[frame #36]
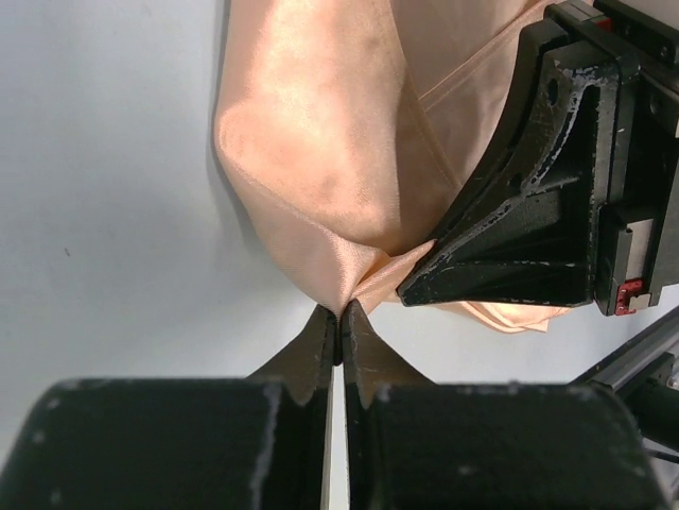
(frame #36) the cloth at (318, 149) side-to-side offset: Left: 0.8 centimetres.
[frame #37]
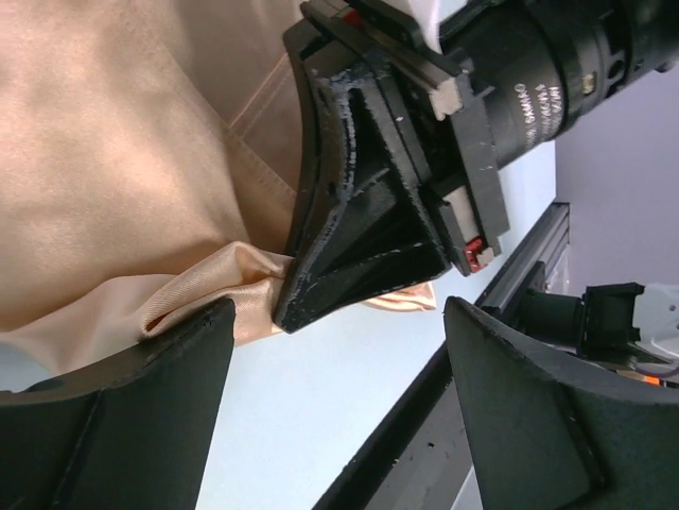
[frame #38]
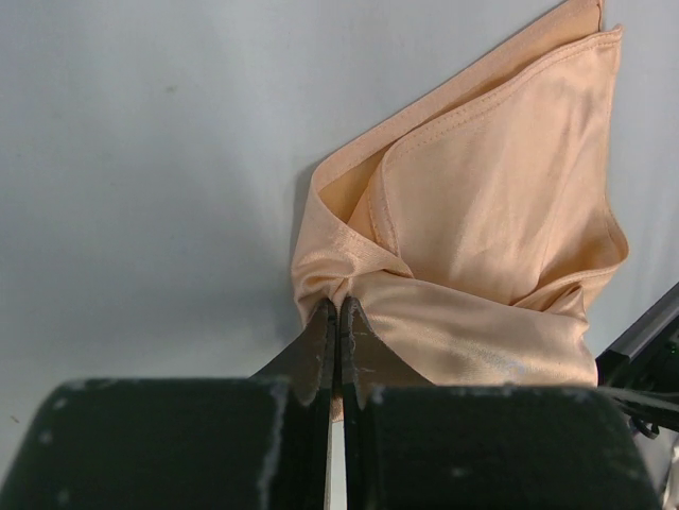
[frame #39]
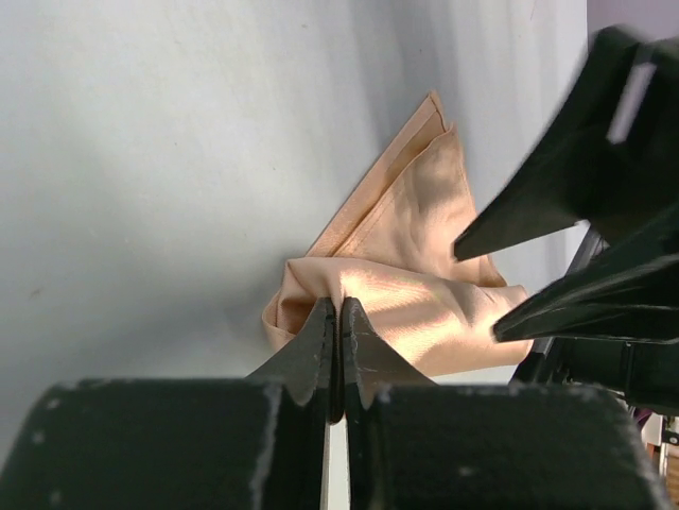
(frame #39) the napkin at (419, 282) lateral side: Right.
